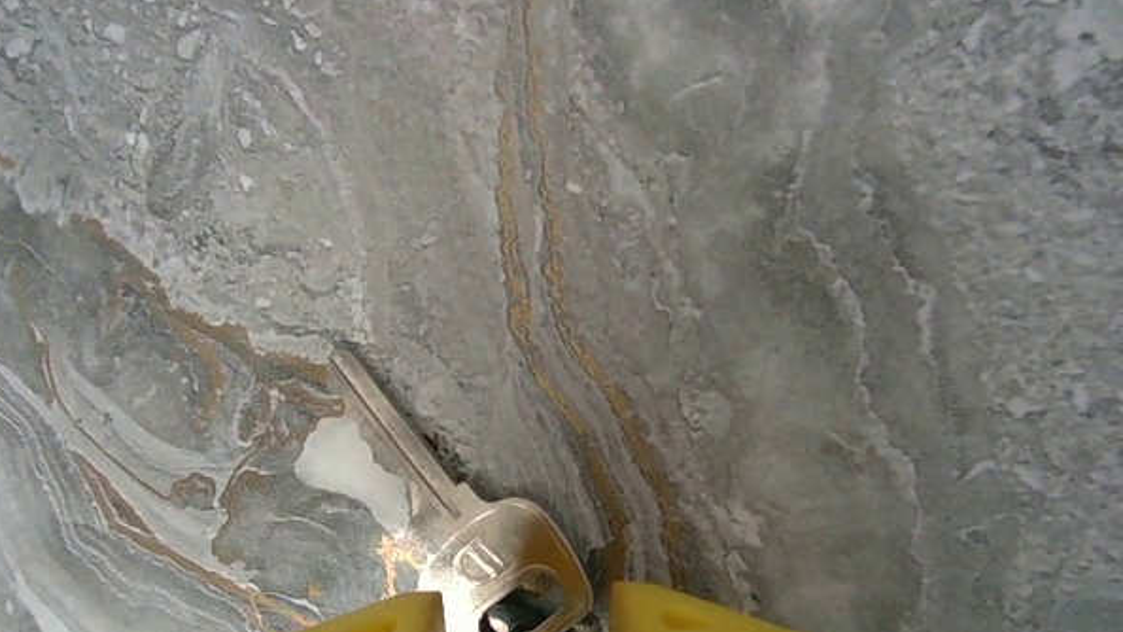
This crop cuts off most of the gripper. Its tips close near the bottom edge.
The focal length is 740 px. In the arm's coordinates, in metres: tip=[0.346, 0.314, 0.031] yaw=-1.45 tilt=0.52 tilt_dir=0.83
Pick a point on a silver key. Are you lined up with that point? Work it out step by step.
Silver key: pixel (481, 551)
Going straight down, the gripper lands at: (555, 591)
Gap right in the picture ≈ -0.012 m
Gap up in the picture ≈ 0.003 m
Picture right, in the arm's axes = (cos(yaw), sin(yaw)) = (cos(-1.45), sin(-1.45)) = (0.121, -0.993)
Picture up, in the arm's axes = (-sin(yaw), cos(yaw)) = (0.993, 0.121)
Move = gap right × picture right + gap up × picture up = -0.012 × (0.121, -0.993) + 0.003 × (0.993, 0.121) = (0.002, 0.012) m
Target = tip + move = (0.346, 0.314) + (0.002, 0.012) = (0.348, 0.326) m
Length of the move = √(0.002² + 0.012²) = 0.012 m
Lined up (within 0.02 m)? 0.012 < 0.02, so yes
